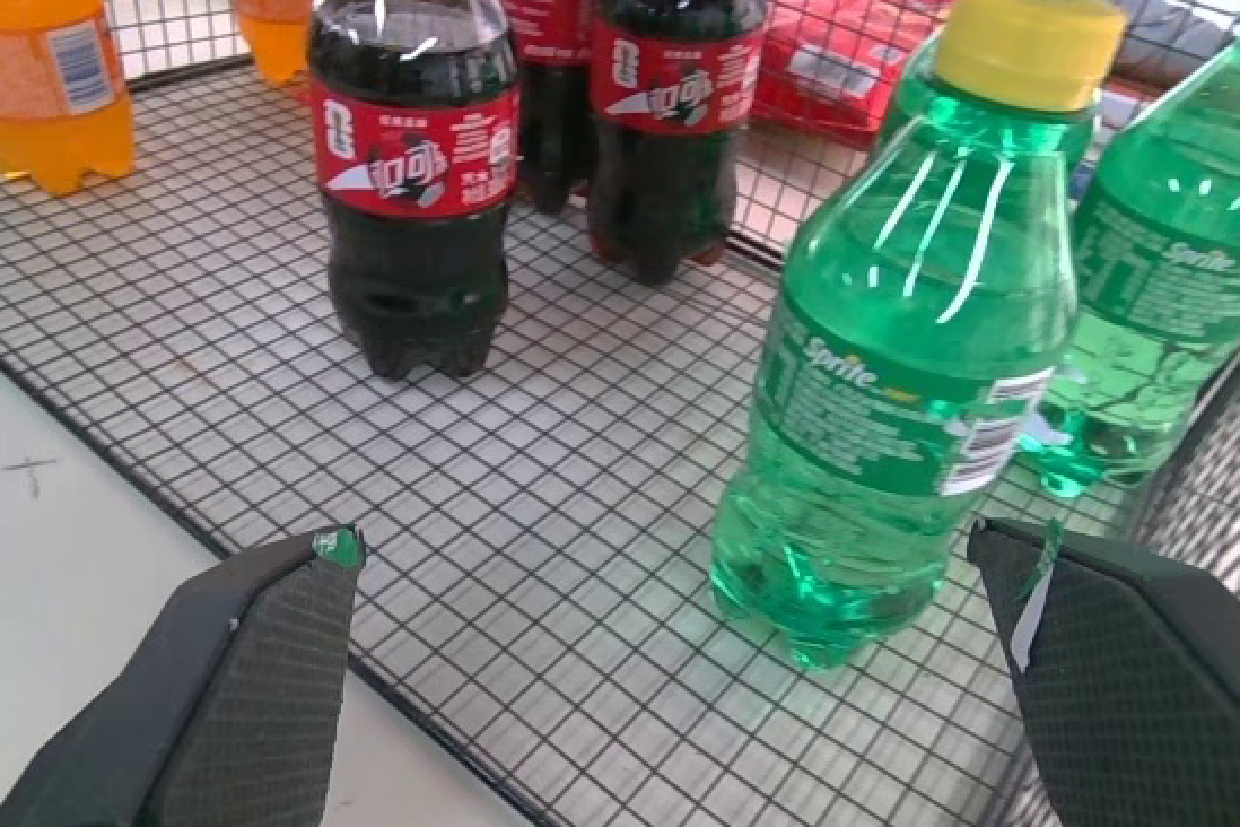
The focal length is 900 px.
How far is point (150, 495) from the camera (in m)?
0.266
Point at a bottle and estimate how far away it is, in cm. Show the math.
Position in the image: (906, 346)
Endpoints: (791, 250), (1048, 381)
Size in the image = sqrt((1048 - 791)^2 + (381 - 250)^2) = 288 px
Physical size ≈ 5.8 cm
Distance from the camera = focal length * physical size / size in the image = 900 * 5.8 / 288 = 18.1 cm
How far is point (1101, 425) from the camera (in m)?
0.283
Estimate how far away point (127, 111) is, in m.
0.376
